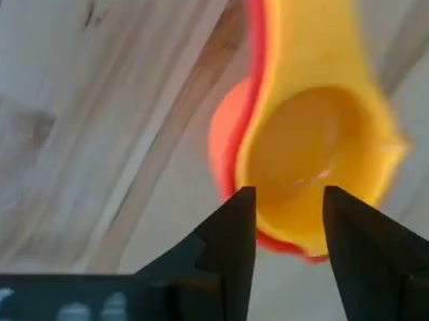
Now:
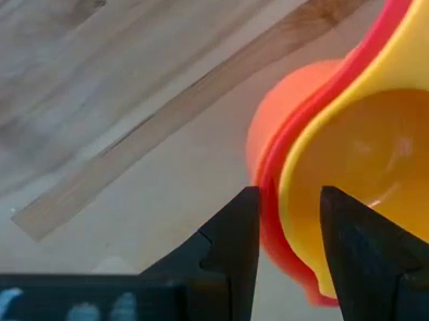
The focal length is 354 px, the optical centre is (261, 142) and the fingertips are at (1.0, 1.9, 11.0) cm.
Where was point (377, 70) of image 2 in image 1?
[273, 86]
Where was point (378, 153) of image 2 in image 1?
[310, 136]
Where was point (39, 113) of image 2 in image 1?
[47, 222]
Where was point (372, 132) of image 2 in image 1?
[299, 125]
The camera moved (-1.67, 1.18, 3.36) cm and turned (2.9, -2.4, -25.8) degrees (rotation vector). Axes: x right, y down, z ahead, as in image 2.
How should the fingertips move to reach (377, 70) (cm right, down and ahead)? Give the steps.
Same point in image 1: (273, 86)
Lens distortion: small
With the camera's turn undone = (273, 86) rotated by (-2.9, 2.4, 25.8) degrees = (306, 118)
Parallax in x = 306 − 377 = -71 px
Pixels from centre = 306 − 261 = 45 px
Depth = (focal length × move right − pixels from centre × move ahead) / parallax = (354 × (-1.67) − 45 × 3.36) / (-71) = (-591.18 − 151.2) / (-71) = -742.38 / (-71) = 10.5 cm
Right of the camera = (x − centre x) × depth / focal length = (377 − 261) × 10.5 / 354 = 3.4 cm
Down from the camera = (y − centre y) × depth / focal length = (70 − 142) × 10.5 / 354 = -2.1 cm
From the fingertips = (right, down, depth) − fingertips = (3.4, -2.1, 10.5) − (1.0, 1.9, 11.0) = (2.4, -4.0, -0.5) cm
Is that point where the fingertips would close? no
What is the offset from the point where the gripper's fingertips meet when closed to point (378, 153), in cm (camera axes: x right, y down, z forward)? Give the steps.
Same point in image 1: (310, 136)
Lens distortion: small
With the camera's turn undone = (310, 136) rotated by (-2.9, 2.4, 25.8) degrees = (319, 179)
Parallax in x = 319 − 378 = -59 px
Pixels from centre = 319 − 261 = 58 px
Depth = (focal length × move right − pixels from centre × move ahead) / parallax = (354 × (-1.67) − 58 × 3.36) / (-59) = (-591.18 − 194.88) / (-59) = -786.06 / (-59) = 13.3 cm
Right of the camera = (x − centre x) × depth / focal length = (378 − 261) × 13.3 / 354 = 4.4 cm
Down from the camera = (y − centre y) × depth / focal length = (153 − 142) × 13.3 / 354 = 0.4 cm
From the fingertips = (right, down, depth) − fingertips = (4.4, 0.4, 13.3) − (1.0, 1.9, 11.0) = (3.4, -1.5, 2.3) cm
Is that point where the fingertips would close? no
